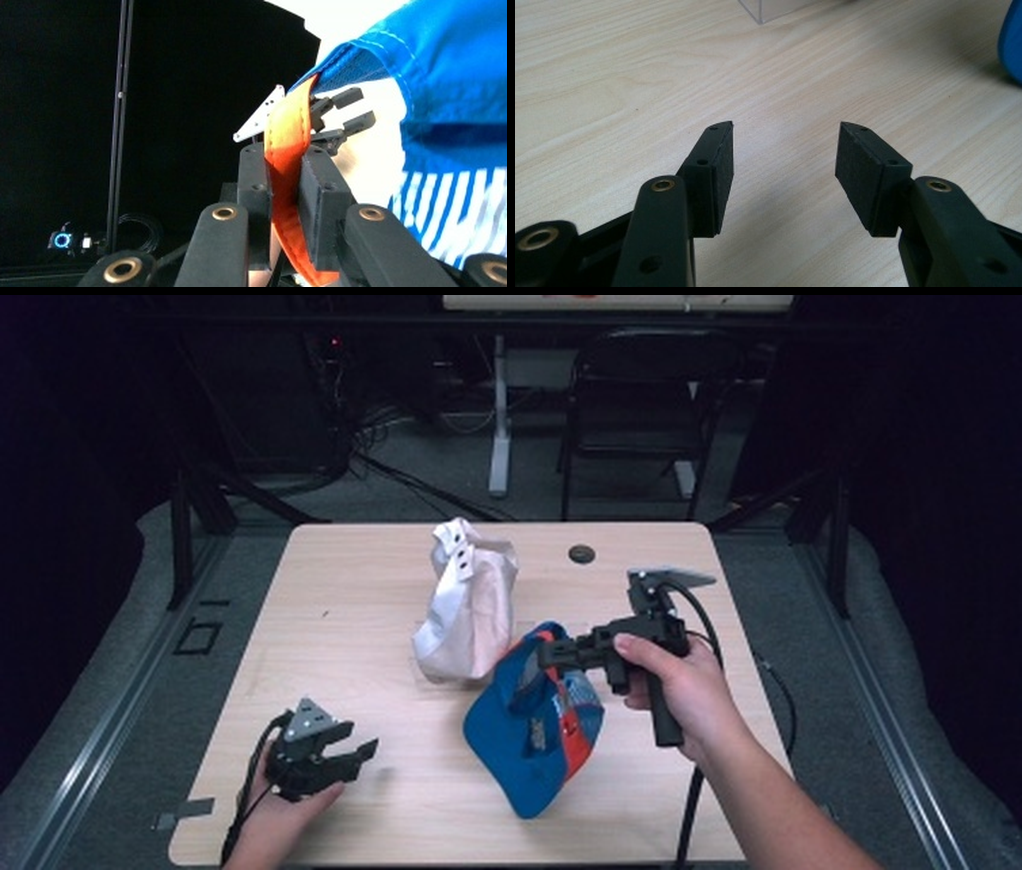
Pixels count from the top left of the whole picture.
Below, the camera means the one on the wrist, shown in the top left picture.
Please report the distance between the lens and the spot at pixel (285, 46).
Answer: Around 121.9 centimeters
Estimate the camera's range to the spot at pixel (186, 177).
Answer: Around 122.3 centimeters
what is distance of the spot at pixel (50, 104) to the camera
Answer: Around 101.3 centimeters
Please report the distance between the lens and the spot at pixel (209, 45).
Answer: Around 112.8 centimeters
